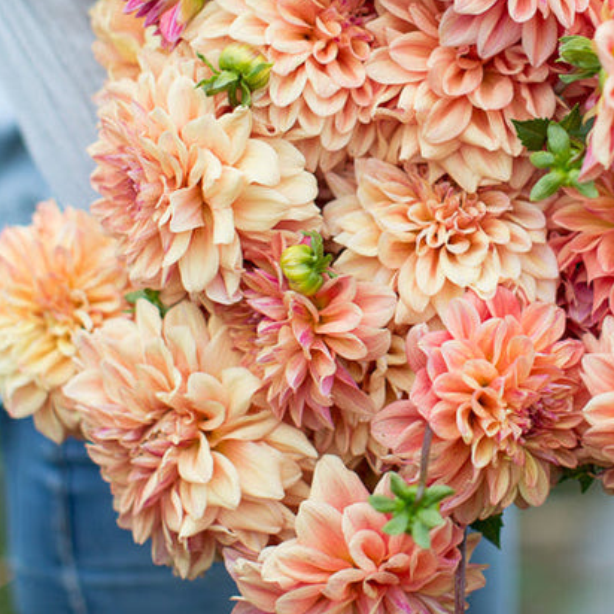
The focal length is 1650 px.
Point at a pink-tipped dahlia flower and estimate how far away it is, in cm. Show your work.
Pixel: (185, 435)
Endpoints: (116, 319), (251, 549)
Apparent size = sqrt((251 - 116)^2 + (549 - 319)^2) = 267 px
Real size: about 12.6 cm
Depth = focal length * real size / apparent size = 1650 * 12.6 / 267 = 77.9 cm
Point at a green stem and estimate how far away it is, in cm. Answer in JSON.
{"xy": [461, 599], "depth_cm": 76.3}
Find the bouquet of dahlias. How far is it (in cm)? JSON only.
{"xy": [444, 148], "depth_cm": 75.6}
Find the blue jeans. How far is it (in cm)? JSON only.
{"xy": [142, 595], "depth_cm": 109.6}
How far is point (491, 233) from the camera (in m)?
0.765
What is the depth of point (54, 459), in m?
1.108
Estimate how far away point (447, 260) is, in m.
0.761
